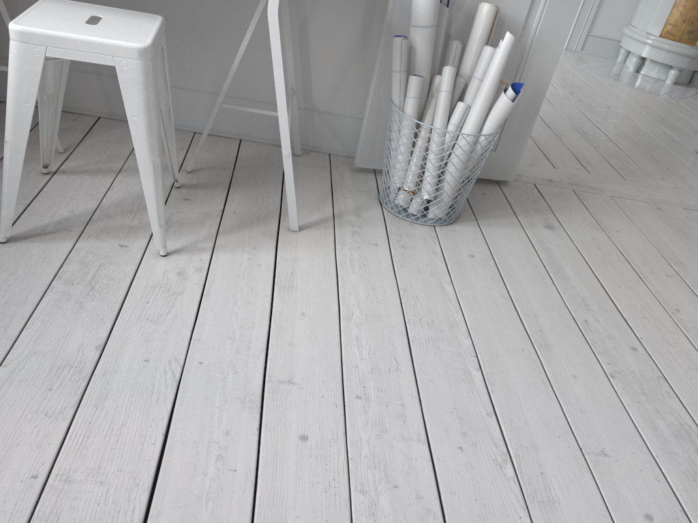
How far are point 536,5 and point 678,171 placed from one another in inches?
58.3

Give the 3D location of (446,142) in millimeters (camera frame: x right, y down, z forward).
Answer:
(317, -381, 1974)

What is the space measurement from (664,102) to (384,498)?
4128mm

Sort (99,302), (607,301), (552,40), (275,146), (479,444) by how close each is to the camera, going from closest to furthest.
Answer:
(479,444), (99,302), (607,301), (552,40), (275,146)

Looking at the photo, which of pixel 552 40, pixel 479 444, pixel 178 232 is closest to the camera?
pixel 479 444

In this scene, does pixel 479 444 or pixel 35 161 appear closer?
pixel 479 444

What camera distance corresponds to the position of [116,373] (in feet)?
4.07

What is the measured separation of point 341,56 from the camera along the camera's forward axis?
2.19 metres

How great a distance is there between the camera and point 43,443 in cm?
107

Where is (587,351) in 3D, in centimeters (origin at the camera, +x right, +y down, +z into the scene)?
(64, 25, 162)

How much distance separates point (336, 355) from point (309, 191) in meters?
0.82

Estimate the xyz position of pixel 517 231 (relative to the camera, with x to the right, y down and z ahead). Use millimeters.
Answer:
(592, -97, 2130)

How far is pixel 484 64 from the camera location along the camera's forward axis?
6.39 ft

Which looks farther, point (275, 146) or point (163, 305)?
point (275, 146)

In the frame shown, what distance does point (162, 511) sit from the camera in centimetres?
101

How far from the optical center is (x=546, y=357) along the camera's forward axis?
1.56 meters

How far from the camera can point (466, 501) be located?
45.1 inches

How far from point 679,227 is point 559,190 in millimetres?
488

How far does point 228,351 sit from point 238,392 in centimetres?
13

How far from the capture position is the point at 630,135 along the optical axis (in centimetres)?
340

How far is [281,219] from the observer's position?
188 cm

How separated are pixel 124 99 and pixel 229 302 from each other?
1.76ft

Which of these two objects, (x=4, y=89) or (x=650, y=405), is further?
(x=4, y=89)
